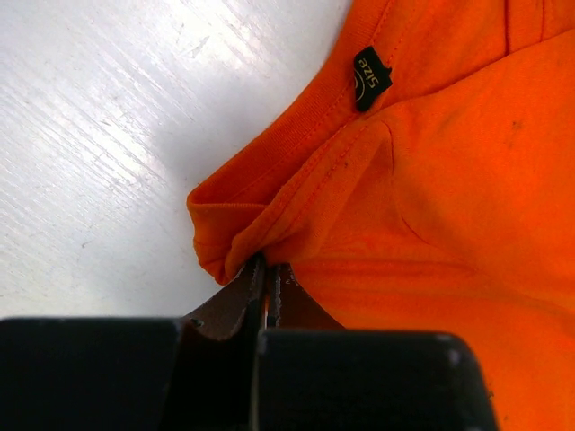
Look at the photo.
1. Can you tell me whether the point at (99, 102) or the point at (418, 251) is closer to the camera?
point at (99, 102)
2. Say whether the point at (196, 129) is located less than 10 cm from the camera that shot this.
no
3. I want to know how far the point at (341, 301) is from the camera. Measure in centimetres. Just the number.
16.8
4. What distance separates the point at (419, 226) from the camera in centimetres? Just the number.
16.3
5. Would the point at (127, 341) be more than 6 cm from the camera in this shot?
no
